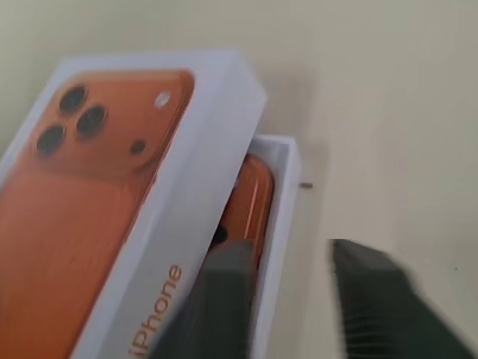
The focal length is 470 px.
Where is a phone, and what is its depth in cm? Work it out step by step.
Position in the image: (244, 220)
Endpoints: (227, 203), (268, 217)
Size in the image = √((268 − 227)² + (217 − 203)²) = 43 px
True size ≈ 1.3 cm
Depth = focal length × true size ÷ size in the image = 470 × 1.3 ÷ 43 = 14.2 cm
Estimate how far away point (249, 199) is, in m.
0.146
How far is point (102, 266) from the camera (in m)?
0.123
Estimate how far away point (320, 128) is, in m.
0.164
